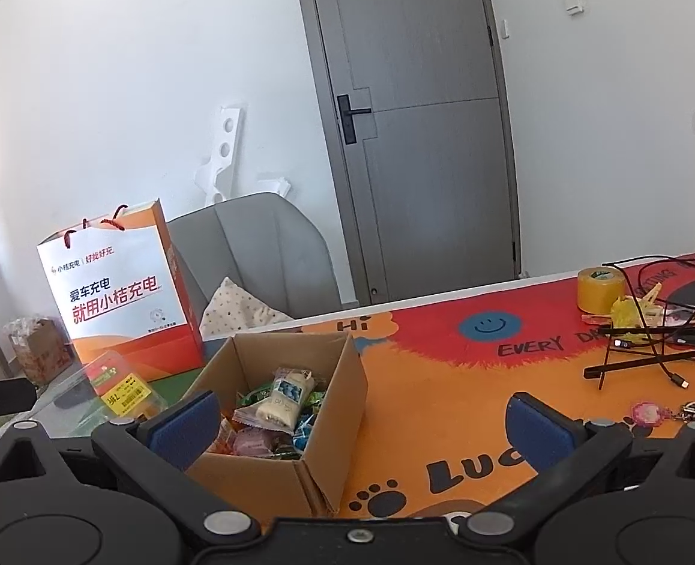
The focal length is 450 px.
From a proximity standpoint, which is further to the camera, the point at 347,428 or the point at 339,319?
the point at 339,319

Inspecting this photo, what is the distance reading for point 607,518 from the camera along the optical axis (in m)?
0.051

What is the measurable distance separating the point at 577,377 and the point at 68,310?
2.348 ft

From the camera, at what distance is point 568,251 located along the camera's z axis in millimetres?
1573

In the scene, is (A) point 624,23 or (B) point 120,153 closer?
(A) point 624,23

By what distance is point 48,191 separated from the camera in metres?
2.055

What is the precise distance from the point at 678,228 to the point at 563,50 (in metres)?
0.742

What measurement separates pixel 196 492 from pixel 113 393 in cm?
53.3

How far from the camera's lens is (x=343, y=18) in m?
1.786

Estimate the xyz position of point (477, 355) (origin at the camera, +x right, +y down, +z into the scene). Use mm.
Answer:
(173, 97, 576)

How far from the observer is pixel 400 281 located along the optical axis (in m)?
2.261

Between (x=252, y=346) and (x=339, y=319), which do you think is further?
(x=339, y=319)

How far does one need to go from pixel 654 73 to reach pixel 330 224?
159.3 cm

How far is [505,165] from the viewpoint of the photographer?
2.028 m

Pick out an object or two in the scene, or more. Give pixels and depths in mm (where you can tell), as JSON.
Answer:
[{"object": "grey chair", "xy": [258, 257], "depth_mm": 1180}, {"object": "open cardboard box", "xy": [336, 371]}, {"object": "yellow label", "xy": [123, 389], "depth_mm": 517}]

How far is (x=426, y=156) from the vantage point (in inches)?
79.72

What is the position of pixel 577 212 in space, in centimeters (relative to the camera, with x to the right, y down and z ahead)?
(81.4, -25.1, 143.1)

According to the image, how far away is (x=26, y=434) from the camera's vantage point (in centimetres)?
7.4
